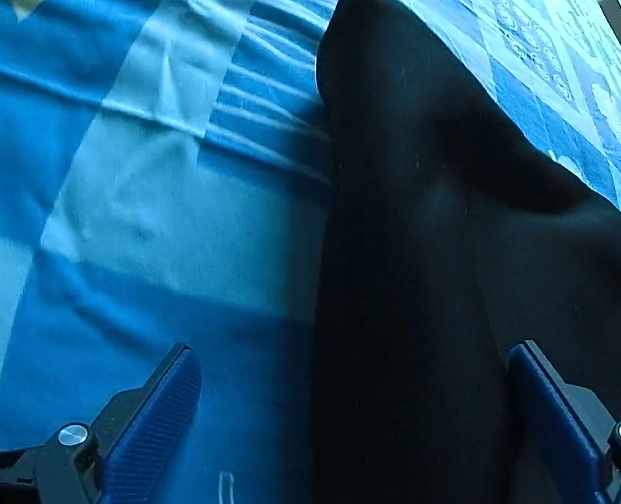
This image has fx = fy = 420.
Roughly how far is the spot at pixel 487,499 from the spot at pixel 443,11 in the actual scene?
It's about 322 millimeters.
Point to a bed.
11,202
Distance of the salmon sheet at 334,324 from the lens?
I don't see any salmon sheet in this image.
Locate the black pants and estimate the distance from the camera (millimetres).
423,270, 117 millimeters
